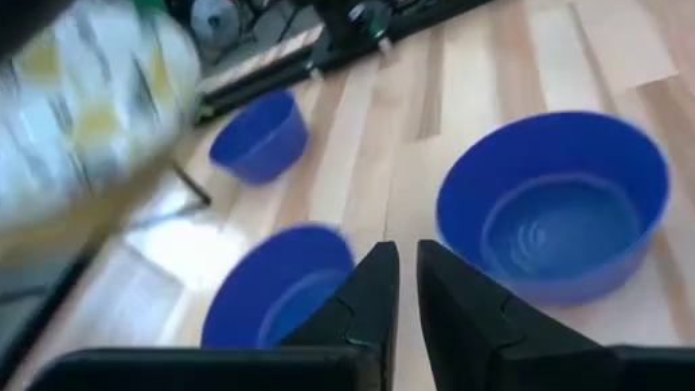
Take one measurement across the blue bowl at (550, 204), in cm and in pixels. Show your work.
Physical size ≈ 11.9 cm
Opposite edges: (475, 144), (643, 256)
Size in pixels = sqrt((643 - 475)^2 + (256 - 144)^2) = 202 px
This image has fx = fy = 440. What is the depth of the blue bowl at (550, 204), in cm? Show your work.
Distance = focal length * physical size / size in pixels = 440 * 11.9 / 202 = 25.9 cm
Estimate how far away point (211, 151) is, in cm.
51.6
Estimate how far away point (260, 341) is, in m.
0.329
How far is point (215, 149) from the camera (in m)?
0.520
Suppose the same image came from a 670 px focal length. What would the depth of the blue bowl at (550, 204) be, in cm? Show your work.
Distance = focal length * physical size / size in pixels = 670 * 11.9 / 202 = 39.5 cm
